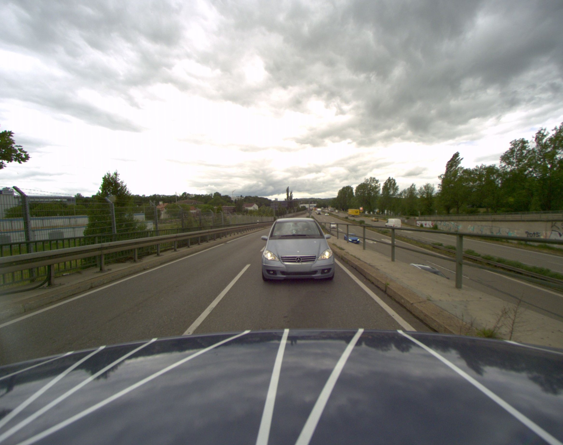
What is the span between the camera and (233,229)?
66.5ft

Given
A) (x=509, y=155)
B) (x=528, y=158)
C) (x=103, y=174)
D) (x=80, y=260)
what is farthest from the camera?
(x=509, y=155)

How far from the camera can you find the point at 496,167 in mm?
53383

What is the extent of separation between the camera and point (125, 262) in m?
8.25

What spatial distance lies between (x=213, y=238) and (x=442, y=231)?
5052 cm

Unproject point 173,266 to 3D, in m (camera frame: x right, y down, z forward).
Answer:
(-4.06, 1.63, 8.42)

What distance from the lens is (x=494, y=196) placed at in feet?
161

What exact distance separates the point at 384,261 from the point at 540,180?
176 feet

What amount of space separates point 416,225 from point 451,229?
13268 mm

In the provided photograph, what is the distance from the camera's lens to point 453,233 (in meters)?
44.3

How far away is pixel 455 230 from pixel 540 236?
15971 mm

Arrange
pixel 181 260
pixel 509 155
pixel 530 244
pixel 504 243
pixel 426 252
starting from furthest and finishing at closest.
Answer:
pixel 509 155 > pixel 504 243 > pixel 530 244 > pixel 426 252 > pixel 181 260

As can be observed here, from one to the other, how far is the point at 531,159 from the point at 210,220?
190 feet

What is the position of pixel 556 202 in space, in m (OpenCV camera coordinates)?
(52.59, -3.90, 40.82)

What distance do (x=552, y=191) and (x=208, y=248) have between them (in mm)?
67845

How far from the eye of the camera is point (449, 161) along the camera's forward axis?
220ft

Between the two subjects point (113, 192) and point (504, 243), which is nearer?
point (113, 192)

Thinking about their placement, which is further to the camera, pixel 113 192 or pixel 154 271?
pixel 113 192

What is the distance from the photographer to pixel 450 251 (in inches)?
1059

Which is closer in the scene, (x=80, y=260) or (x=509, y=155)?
(x=80, y=260)

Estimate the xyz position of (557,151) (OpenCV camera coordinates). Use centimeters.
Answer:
(4790, -1234, 3690)

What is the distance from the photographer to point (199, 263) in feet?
28.6

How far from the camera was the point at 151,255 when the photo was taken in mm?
9751
